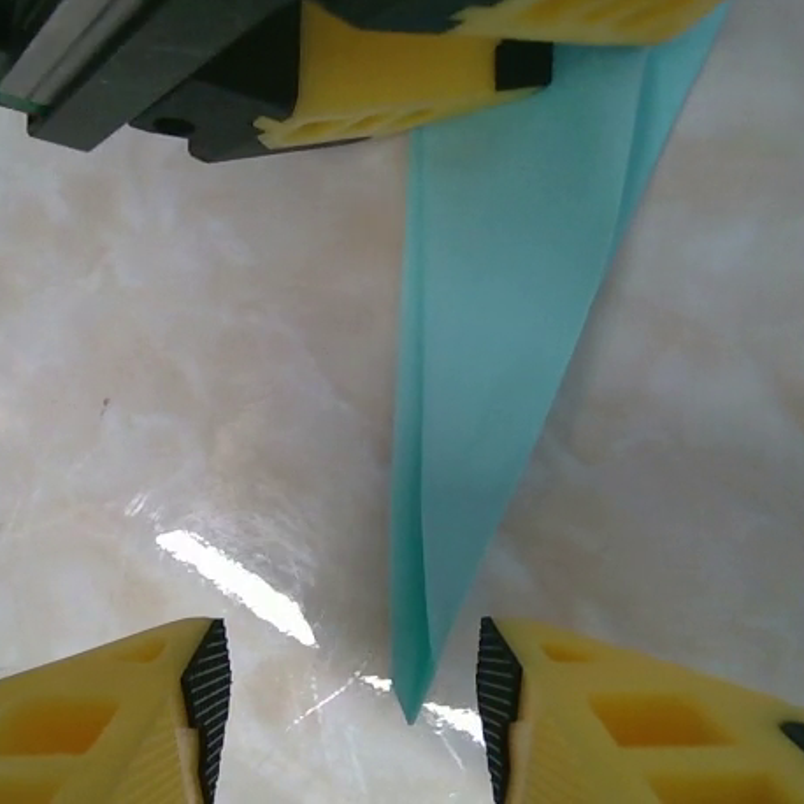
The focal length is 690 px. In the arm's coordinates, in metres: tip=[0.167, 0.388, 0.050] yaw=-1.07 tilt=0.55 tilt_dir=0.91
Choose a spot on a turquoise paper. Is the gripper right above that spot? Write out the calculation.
Turquoise paper: pixel (527, 190)
Where the gripper would land: (404, 582)
Offset right in the image: about 0.025 m
Offset up in the image: about 0.077 m
Image right, in the arm's axes = (cos(yaw), sin(yaw)) = (cos(-1.07), sin(-1.07)) = (0.480, -0.877)
Image up, in the arm's axes = (-sin(yaw), cos(yaw)) = (0.877, 0.480)
Move = offset right * image right + offset up * image up = 0.025 * (0.480, -0.877) + 0.077 * (0.877, 0.480) = (0.080, 0.015) m
New position = tip + move = (0.167, 0.388) + (0.080, 0.015) = (0.247, 0.403) m
Distance to move = sqrt(0.080^2 + 0.015^2) = 0.081 m
Lined up (within 0.02 m)? 0.081 >= 0.02, so no
